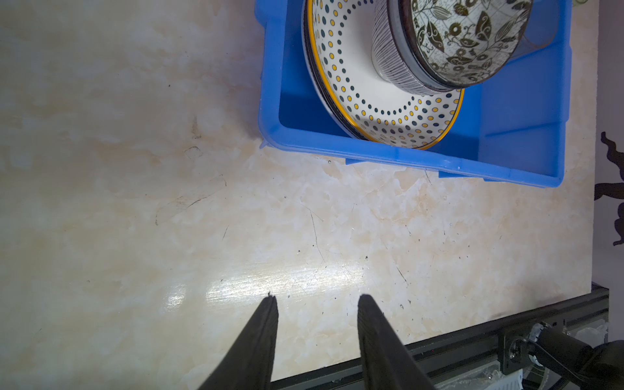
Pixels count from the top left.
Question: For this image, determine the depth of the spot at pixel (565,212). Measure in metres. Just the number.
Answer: 0.456

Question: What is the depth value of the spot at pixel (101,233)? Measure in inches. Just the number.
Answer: 7.3

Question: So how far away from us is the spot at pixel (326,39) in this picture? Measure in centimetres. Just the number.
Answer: 21.3

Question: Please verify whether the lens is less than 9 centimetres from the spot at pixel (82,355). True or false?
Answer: False

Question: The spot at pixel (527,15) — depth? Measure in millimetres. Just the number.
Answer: 178

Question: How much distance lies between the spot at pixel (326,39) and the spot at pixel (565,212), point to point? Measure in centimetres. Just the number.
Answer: 59.7

